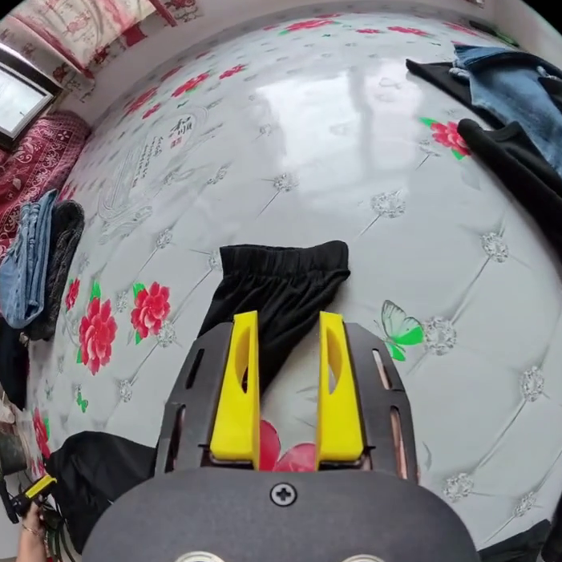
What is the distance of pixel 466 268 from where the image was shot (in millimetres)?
186

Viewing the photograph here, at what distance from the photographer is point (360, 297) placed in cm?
21.1

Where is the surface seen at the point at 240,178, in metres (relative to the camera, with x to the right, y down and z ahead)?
(-0.059, -0.154, 0.320)

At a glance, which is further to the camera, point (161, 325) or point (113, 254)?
point (113, 254)

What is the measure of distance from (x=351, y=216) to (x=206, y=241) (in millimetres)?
188

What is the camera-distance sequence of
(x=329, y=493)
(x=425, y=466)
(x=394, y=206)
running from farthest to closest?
(x=394, y=206)
(x=425, y=466)
(x=329, y=493)

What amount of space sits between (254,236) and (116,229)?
354 millimetres

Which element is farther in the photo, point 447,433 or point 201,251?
point 201,251

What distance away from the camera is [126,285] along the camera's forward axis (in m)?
0.336

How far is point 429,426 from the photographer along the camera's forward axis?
5.82 inches

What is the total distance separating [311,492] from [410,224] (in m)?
0.251

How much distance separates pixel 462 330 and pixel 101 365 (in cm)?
52.2

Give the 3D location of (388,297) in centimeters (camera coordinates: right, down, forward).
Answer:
(10.3, 1.3, 20.2)

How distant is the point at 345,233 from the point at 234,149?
0.255 m

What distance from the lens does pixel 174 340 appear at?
264 mm

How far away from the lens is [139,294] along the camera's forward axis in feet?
1.036

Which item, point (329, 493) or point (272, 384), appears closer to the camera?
point (329, 493)

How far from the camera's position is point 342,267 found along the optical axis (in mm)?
218

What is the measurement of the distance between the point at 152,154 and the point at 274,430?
63.0 centimetres

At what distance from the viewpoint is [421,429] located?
14.9cm

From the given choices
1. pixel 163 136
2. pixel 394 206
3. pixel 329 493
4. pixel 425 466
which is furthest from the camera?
pixel 163 136

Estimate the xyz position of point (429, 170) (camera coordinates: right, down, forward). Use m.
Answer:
(0.182, -0.144, 0.234)

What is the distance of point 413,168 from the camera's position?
24.1 centimetres
